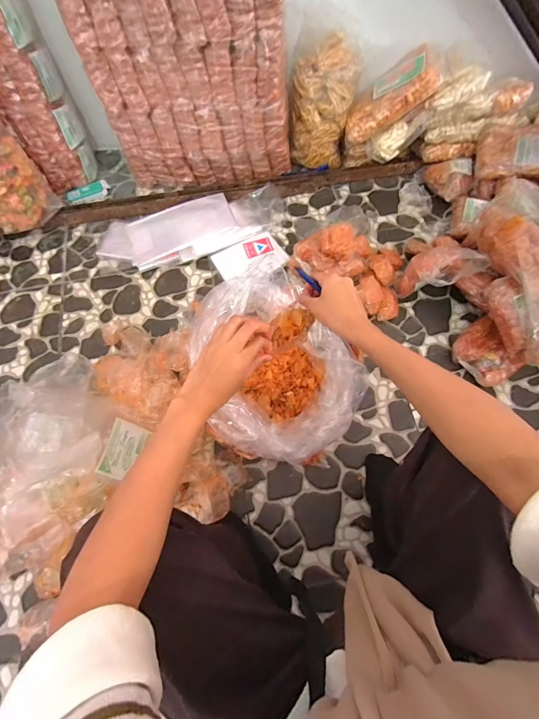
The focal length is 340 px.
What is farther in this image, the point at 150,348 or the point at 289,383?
the point at 150,348

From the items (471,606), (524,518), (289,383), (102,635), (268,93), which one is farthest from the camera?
(268,93)

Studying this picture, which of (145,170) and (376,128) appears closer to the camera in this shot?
(376,128)

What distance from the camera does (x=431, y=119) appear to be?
85.3 centimetres

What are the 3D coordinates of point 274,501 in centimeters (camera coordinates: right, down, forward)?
(1.0, 29.1, 69.4)

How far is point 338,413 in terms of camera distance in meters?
0.648

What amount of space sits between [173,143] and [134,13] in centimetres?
24.9

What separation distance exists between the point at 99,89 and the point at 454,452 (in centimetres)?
101.6

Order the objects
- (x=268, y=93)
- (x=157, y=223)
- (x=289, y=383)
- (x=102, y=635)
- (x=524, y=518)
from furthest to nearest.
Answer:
(x=157, y=223), (x=268, y=93), (x=289, y=383), (x=524, y=518), (x=102, y=635)

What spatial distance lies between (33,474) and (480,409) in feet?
1.846

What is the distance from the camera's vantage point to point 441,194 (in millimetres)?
942

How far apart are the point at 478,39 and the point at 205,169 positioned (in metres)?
0.748

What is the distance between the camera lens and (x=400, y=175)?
3.352 ft

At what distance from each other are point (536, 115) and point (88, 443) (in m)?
1.358

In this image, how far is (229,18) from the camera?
2.259 feet

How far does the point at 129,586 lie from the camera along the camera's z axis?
276 millimetres

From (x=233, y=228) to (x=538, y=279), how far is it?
2.230 ft

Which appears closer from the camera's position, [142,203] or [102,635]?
[102,635]

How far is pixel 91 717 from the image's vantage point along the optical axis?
19.0cm

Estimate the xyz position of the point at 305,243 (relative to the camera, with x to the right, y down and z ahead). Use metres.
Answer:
(0.086, -0.278, 0.817)

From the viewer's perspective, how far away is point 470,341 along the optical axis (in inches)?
29.86

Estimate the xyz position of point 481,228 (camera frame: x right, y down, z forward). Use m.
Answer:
(0.473, -0.292, 0.757)

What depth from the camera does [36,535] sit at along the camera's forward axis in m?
0.584
